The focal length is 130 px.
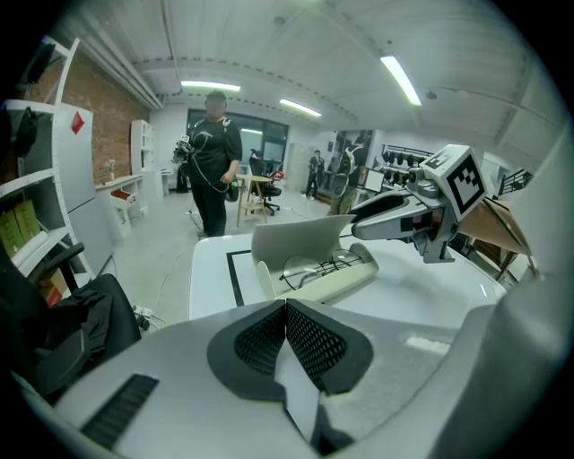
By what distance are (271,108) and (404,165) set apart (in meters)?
4.312

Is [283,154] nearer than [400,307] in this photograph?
No

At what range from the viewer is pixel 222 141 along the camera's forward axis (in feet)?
3.164

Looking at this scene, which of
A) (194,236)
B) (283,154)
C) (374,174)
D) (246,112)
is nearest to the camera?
(194,236)

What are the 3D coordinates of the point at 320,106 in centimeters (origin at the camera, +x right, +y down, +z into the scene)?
(92.8, -334.8, 281.0)

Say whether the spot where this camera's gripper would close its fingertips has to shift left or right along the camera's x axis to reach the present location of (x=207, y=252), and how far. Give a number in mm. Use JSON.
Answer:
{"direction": "left", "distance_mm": 120}

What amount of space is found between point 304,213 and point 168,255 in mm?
2516

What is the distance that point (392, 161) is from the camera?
7.960 feet

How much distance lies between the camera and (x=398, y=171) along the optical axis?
2.367m

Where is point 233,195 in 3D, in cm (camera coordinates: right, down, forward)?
(-59.2, -39.4, 144.7)

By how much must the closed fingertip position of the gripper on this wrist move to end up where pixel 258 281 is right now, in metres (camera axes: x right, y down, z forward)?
(-0.039, 0.005, 0.037)

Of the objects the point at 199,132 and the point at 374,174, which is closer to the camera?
the point at 199,132

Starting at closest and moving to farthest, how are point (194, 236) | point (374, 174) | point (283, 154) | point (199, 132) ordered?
point (199, 132) < point (194, 236) < point (374, 174) < point (283, 154)

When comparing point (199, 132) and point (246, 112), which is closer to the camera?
point (199, 132)

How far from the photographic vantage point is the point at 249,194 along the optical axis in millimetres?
2165

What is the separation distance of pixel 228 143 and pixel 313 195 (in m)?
3.705

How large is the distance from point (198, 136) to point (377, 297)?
1431mm

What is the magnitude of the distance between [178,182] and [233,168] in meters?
3.430

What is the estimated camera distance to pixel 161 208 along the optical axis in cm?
215.4

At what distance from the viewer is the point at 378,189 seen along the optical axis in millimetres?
2485

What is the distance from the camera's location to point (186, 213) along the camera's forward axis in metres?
2.091

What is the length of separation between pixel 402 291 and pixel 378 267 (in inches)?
2.17

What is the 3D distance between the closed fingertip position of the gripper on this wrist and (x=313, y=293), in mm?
23

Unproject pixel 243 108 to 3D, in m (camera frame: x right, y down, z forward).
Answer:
(-1.346, -3.895, 3.306)

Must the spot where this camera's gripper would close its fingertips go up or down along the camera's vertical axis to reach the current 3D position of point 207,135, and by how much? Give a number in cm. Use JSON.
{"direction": "up", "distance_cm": 84.7}

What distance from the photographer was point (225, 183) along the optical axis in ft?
3.593

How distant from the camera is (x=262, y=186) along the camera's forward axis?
2220 mm
